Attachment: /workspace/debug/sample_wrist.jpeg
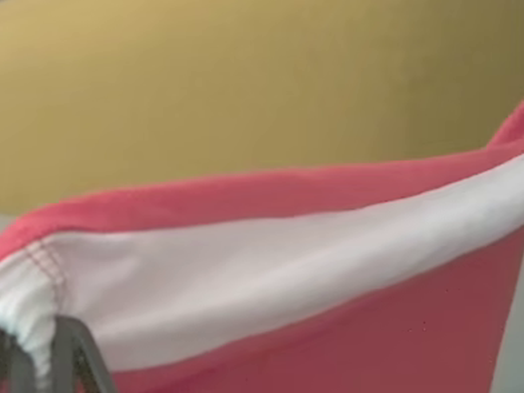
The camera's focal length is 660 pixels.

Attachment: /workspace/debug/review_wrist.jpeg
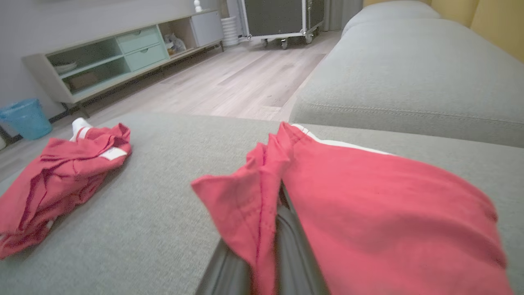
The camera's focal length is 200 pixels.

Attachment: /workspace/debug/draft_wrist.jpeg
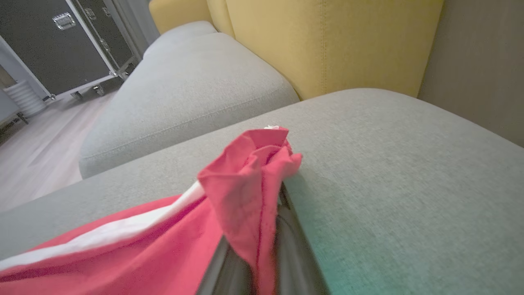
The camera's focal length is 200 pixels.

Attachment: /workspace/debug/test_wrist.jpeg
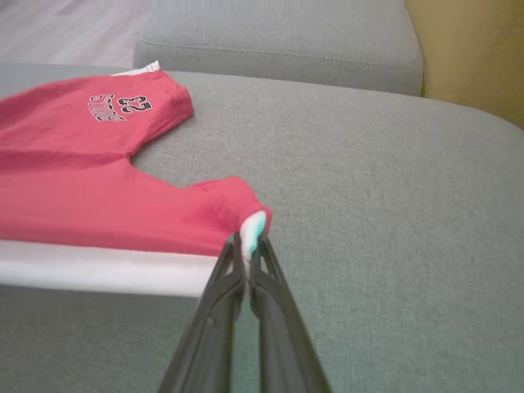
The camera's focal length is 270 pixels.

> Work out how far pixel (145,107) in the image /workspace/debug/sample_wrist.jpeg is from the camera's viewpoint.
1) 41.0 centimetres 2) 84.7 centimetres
2
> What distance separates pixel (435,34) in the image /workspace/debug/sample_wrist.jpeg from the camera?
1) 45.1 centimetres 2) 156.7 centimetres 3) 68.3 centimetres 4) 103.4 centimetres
3
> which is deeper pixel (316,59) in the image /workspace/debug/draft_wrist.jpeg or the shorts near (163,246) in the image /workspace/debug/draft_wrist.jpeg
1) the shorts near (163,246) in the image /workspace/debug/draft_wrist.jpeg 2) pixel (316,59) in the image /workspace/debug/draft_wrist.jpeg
2
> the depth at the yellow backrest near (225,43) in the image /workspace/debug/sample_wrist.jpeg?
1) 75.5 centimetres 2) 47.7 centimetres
1
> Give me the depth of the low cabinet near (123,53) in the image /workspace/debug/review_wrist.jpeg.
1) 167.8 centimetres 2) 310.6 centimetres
1
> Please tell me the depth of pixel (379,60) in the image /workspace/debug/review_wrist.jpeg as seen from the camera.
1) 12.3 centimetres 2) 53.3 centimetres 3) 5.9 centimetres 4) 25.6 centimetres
2
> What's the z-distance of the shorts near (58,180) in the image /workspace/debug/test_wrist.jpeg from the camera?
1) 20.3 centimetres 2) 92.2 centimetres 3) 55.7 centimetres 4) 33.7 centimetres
1
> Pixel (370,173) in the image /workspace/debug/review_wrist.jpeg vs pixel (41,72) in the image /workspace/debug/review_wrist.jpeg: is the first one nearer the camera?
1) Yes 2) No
1
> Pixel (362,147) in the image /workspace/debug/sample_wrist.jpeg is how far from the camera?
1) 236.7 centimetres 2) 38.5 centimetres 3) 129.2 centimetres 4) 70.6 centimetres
4
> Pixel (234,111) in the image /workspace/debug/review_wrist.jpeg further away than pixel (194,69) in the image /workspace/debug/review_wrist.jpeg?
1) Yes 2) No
2
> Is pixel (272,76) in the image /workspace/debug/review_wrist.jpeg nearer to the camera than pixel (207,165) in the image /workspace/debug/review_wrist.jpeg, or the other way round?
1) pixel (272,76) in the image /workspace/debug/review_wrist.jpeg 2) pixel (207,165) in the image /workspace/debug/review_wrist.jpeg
2
